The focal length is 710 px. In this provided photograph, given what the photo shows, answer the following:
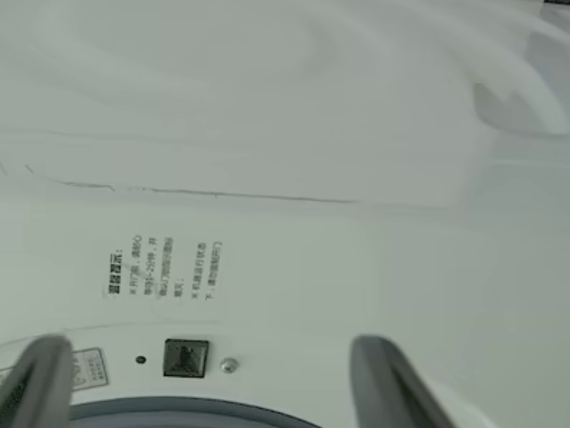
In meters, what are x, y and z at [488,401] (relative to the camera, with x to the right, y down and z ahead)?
(0.101, 0.094, 0.356)

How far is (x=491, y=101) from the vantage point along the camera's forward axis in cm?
45.2

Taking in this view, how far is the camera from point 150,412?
1.172 ft

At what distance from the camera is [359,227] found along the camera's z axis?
0.980 feet

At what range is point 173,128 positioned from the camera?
0.33 meters

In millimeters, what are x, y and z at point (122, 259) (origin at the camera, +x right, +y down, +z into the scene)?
(-68, 18, 288)

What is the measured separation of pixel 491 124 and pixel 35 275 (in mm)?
259

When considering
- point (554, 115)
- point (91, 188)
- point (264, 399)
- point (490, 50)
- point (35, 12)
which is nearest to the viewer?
point (91, 188)

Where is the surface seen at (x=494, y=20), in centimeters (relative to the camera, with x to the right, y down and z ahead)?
(18.5, -17.1, 68.9)

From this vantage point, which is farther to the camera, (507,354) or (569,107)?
(569,107)

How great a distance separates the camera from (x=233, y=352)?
1.128ft

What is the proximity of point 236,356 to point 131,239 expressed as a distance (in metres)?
0.10

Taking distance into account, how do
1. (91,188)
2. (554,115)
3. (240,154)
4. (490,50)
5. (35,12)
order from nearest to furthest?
(91,188) → (240,154) → (554,115) → (35,12) → (490,50)

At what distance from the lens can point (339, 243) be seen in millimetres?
300

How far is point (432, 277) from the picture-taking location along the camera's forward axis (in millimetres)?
315

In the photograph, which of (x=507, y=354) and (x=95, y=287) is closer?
(x=95, y=287)

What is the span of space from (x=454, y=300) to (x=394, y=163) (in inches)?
2.69

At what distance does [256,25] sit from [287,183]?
27.7 cm

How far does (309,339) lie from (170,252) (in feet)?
0.26

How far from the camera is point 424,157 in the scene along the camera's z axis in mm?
349

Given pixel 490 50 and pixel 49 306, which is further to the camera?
pixel 490 50

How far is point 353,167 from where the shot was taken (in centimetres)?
32.4

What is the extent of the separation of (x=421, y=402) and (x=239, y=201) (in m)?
0.20
